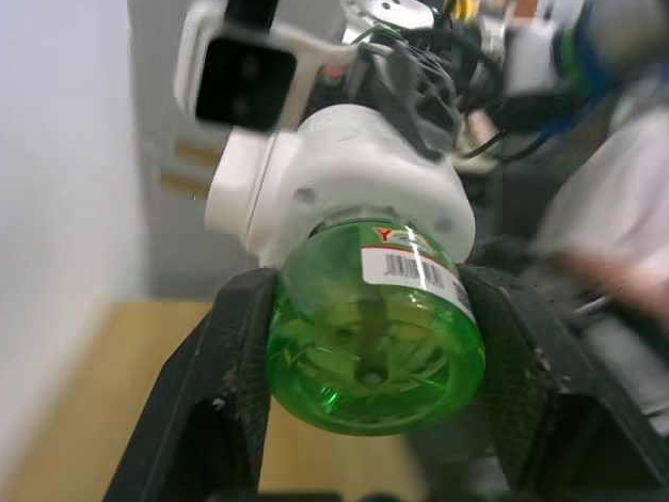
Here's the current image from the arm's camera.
Looking through the camera, point 301,74 is about 169 mm away.
The distance of point 426,206 from point 316,366 is about 52 mm.
Point 426,206 has a depth from the camera of 109 mm.
Seen from the camera, point 515,324 lies at a depth of 71 mm.
